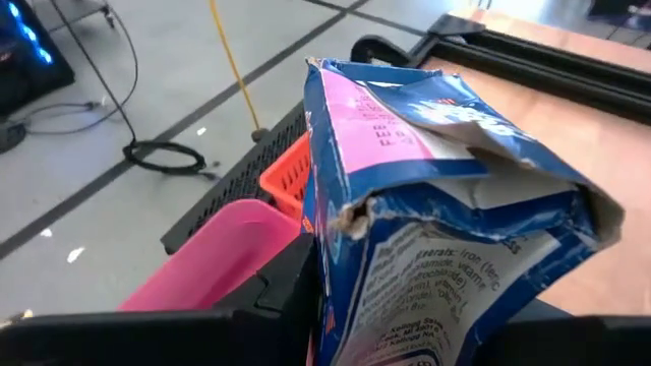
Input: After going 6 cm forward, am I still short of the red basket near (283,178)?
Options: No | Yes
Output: Yes
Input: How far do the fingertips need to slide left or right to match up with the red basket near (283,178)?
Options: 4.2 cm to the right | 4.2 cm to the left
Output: 4.2 cm to the left
